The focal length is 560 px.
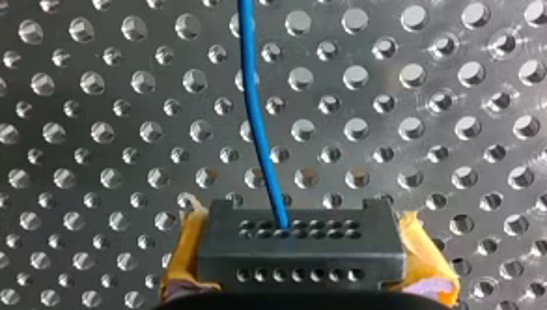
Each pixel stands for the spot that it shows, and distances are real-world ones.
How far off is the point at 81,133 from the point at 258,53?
0.261ft

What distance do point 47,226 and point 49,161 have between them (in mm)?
32

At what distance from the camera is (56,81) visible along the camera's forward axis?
0.718 ft

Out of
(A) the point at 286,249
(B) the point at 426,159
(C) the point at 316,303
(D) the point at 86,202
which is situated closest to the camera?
(C) the point at 316,303

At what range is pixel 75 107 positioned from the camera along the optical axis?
0.728 feet

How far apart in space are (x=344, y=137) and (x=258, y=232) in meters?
0.10

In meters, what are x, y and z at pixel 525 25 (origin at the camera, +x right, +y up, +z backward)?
(0.084, 0.043, -0.186)

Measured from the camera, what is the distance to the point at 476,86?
196mm

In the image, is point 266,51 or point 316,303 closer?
point 316,303

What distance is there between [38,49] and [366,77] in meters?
0.12

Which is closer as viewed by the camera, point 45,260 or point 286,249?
point 286,249

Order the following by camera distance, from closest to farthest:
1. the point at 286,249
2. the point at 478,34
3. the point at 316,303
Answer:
the point at 316,303
the point at 286,249
the point at 478,34

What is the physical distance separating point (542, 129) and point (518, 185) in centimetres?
2.3

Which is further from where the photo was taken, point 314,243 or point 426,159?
point 426,159

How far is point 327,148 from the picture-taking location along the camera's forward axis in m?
0.21

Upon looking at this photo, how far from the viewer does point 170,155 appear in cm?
22.4

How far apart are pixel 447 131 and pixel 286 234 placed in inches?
4.45

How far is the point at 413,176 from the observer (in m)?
0.21

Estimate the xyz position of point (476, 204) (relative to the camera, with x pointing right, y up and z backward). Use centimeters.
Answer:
(7.8, -1.9, -21.4)

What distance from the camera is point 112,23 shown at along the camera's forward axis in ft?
0.68

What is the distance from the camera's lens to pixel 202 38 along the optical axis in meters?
0.20

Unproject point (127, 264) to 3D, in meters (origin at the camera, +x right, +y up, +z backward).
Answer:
(-0.064, -0.048, -0.251)

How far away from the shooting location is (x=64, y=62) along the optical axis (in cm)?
21.6
